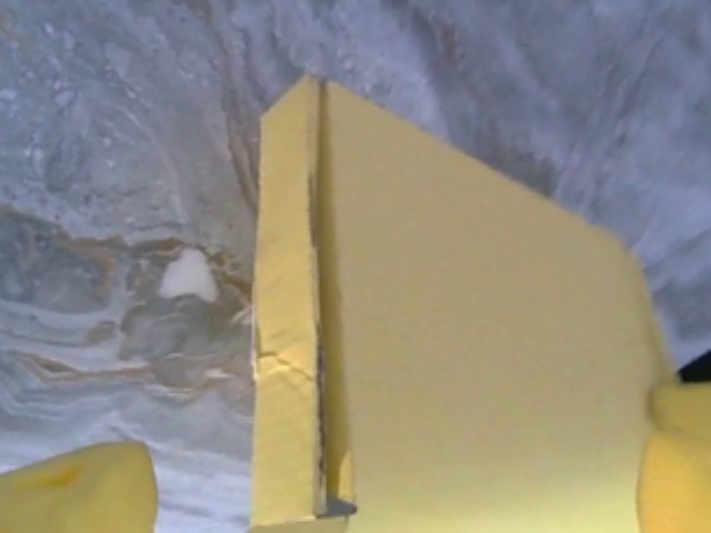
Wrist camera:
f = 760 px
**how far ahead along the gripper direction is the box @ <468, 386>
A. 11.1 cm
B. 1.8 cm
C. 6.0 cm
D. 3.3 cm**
A. 11.1 cm

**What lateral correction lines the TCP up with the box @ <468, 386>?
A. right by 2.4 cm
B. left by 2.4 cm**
A. right by 2.4 cm

